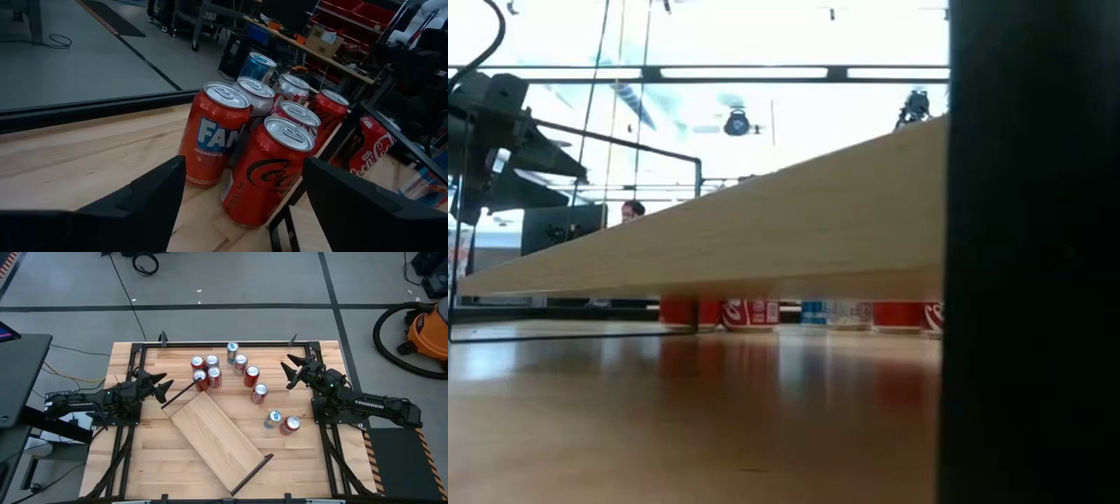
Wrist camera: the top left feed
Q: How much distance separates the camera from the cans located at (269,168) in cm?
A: 21.9 centimetres.
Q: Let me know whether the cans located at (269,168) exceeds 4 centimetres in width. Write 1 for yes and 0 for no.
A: 1
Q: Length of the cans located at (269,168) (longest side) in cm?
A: 12.9 centimetres.
